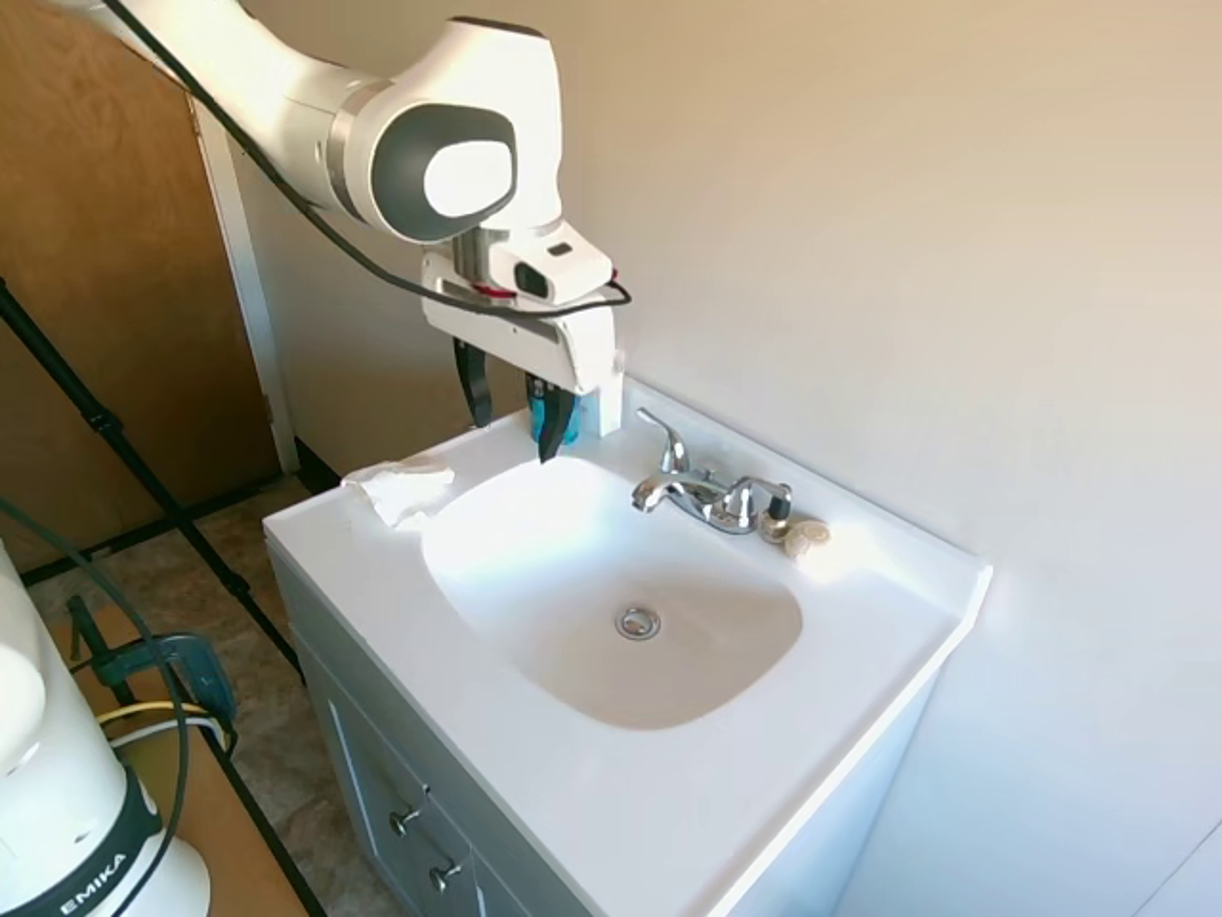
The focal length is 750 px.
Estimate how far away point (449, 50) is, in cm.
47.5
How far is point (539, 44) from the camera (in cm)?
49.9
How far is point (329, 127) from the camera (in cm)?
46.7
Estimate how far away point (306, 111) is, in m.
0.479
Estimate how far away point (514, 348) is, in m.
0.623
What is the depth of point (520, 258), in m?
0.550
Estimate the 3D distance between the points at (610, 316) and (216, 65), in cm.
29.9
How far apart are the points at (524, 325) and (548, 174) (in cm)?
11.9
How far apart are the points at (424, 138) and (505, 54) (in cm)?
9.1
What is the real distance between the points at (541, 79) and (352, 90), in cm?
12.3
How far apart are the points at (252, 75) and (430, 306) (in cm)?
23.8
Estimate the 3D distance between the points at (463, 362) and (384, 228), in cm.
21.4
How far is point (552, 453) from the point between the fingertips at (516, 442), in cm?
5.1
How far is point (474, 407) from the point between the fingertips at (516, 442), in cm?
5.2
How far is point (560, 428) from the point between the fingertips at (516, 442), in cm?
6.6
